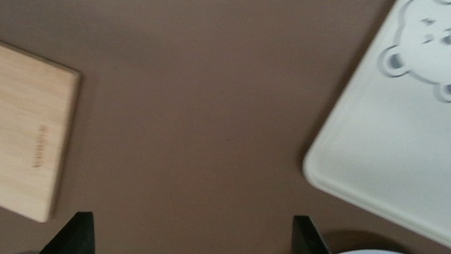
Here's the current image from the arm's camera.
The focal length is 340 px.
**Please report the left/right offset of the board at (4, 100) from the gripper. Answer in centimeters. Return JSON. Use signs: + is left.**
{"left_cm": 26.5}

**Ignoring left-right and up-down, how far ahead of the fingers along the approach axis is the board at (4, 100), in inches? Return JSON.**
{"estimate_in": 11.0}

